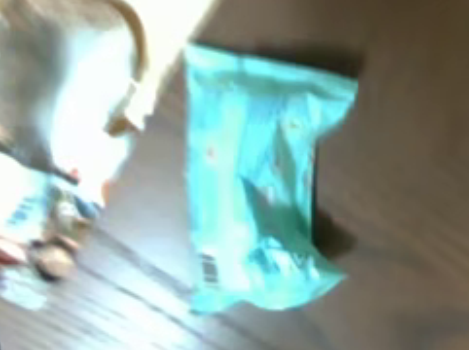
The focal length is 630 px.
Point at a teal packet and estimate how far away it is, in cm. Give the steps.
Pixel: (267, 104)
Edge pixels: (270, 61), (274, 308)
Size in pixels = sqrt((274 - 270)^2 + (308 - 61)^2) = 247 px
Actual size ≈ 11.8 cm
Depth = focal length * actual size / size in pixels = 630 * 11.8 / 247 = 30.1 cm
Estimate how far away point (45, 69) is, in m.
0.294
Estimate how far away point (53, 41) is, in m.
0.293
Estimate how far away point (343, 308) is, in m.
0.331
